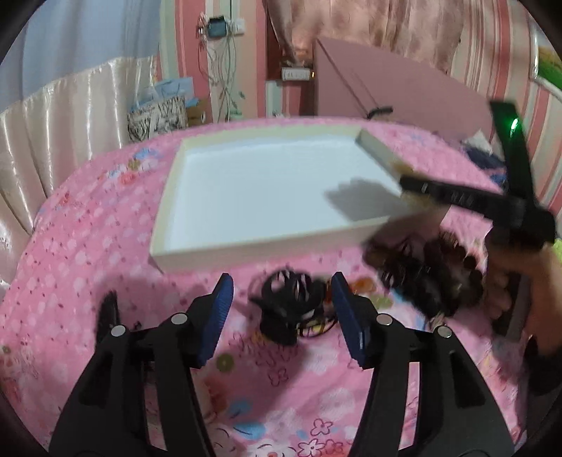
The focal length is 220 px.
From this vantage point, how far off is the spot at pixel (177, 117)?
Its depth is about 0.631 meters.
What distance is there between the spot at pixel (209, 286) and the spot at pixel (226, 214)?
About 0.090 meters, straight-line.
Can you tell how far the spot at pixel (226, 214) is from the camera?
Its depth is about 0.236 meters.
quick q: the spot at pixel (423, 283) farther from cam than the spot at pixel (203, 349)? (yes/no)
yes
